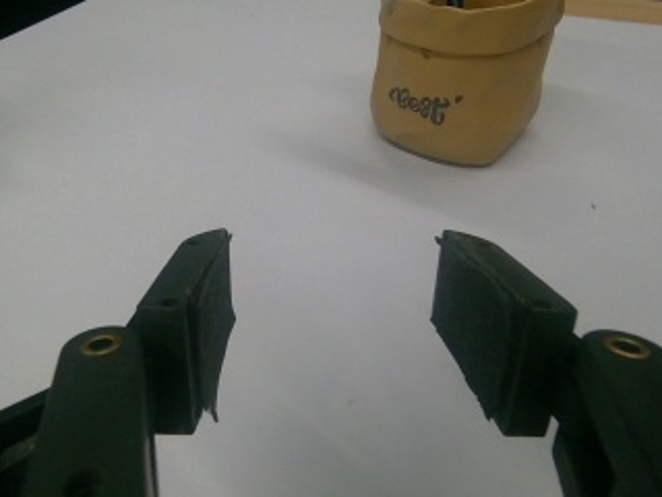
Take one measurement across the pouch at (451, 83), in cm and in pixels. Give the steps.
Real size ≈ 7.7 cm
Endpoints: (373, 83), (540, 83)
Size in pixels = 540 − 373 = 167 px
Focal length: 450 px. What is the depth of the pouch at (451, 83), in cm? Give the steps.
Distance = focal length × real size / size in pixels = 450 × 7.7 / 167 = 20.7 cm
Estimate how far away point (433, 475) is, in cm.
13.7
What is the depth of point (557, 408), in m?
0.07
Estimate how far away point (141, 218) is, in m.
0.24
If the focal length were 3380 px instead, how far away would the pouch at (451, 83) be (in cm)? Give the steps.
Distance = focal length × real size / size in pixels = 3380 × 7.7 / 167 = 155.8 cm
